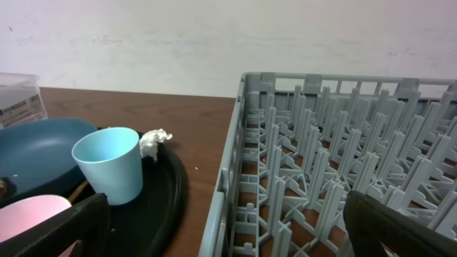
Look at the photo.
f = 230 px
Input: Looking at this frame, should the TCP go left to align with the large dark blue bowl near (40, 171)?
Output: yep
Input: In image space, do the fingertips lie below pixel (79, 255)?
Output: Nope.
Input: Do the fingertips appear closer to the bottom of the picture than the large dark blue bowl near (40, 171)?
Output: Yep.
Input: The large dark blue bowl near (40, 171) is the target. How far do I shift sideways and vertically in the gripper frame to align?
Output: The gripper should go 297 millimetres to the left and 144 millimetres down.
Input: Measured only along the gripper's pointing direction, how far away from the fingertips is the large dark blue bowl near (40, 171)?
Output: Around 228 millimetres to go.
